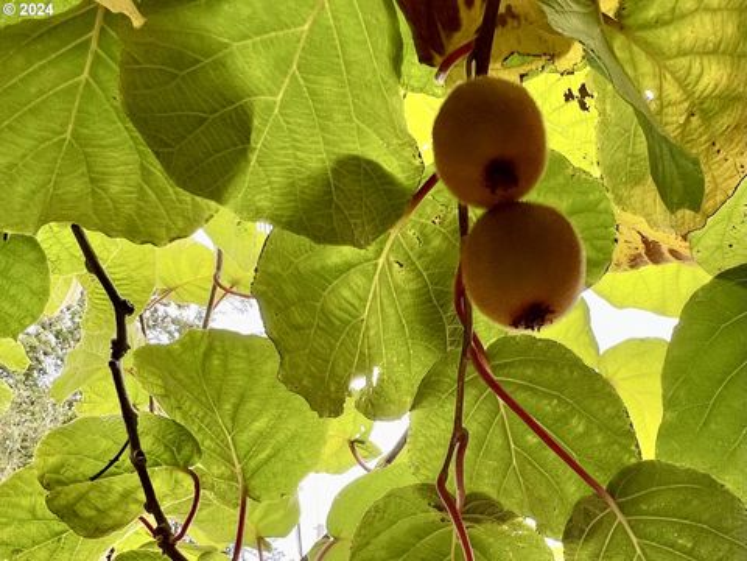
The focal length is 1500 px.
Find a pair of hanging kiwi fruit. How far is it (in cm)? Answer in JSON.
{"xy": [511, 229], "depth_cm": 62.9}
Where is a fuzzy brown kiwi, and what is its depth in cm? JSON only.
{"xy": [489, 142], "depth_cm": 62.7}
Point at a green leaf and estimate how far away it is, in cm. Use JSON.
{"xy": [512, 441], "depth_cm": 82.4}
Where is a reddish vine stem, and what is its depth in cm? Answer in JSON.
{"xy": [533, 421], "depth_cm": 73.0}
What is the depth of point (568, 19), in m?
0.63
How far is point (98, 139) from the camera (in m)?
0.79
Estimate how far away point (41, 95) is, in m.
0.78
